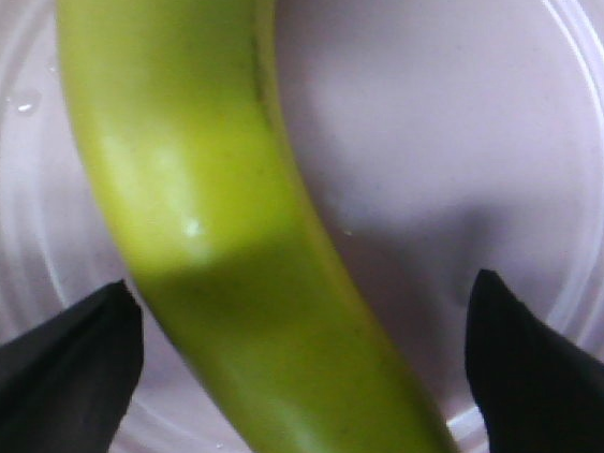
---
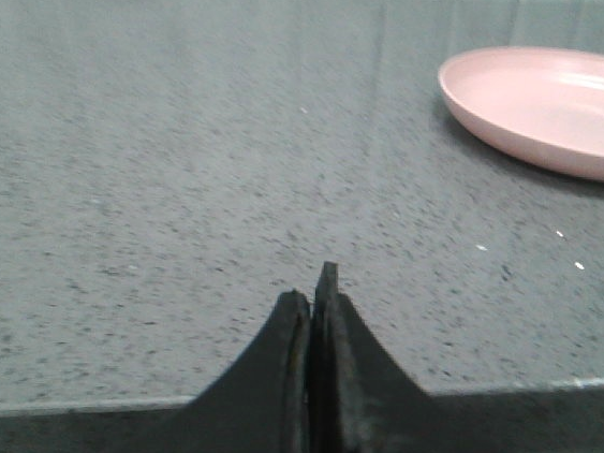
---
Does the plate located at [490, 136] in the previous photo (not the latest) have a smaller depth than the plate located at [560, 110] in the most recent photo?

yes

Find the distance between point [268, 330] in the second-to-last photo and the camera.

approx. 3.7in

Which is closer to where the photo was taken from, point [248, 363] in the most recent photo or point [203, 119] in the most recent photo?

point [248, 363] in the most recent photo

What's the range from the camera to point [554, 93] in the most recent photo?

approx. 16.1in

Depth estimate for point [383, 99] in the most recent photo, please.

approx. 16.0in

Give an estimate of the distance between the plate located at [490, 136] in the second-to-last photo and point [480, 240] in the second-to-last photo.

approx. 1.1in

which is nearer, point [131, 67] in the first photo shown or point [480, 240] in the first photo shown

point [131, 67] in the first photo shown

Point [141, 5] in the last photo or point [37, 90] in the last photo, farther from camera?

point [141, 5] in the last photo

